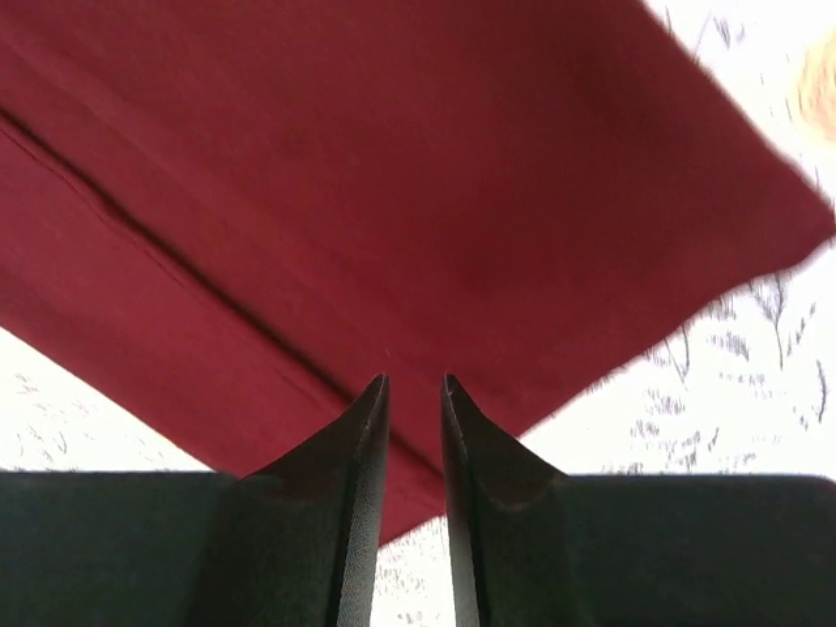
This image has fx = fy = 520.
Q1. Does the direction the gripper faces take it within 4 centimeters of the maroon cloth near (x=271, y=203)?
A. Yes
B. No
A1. B. No

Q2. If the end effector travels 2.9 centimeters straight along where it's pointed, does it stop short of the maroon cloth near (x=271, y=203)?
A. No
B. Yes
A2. B. Yes

